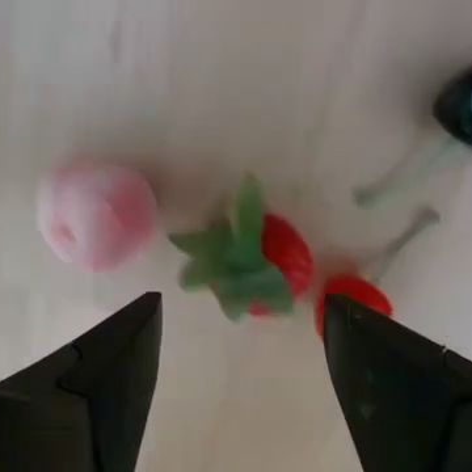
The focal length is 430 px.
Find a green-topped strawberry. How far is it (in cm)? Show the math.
Location: (248, 253)
Edges: (211, 223), (280, 312)
Apparent span = sqrt((280 - 211)^2 + (312 - 223)^2) = 113 px
Real span: about 3.6 cm
Distance = focal length * real span / apparent span = 430 * 3.6 / 113 = 13.7 cm
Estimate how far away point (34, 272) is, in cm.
14.7
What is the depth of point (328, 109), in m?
0.127
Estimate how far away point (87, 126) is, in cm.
12.9
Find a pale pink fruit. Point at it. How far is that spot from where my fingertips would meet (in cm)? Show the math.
Where the fingertips would meet: at (241, 315), depth: about 11.0 cm
Pale pink fruit: at (97, 207), depth: about 11.3 cm
Ahead = object depth - fingertip depth = 11.3 - 11.0 = 0.3 cm
Right of the fingertips: about -3.8 cm
Down from the fingertips: about -2.8 cm
Total distance = sqrt(ahead^2 + right^2 + down^2) = sqrt(0.3^2 + (-3.8)^2 + (-2.8)^2) = 4.7 cm
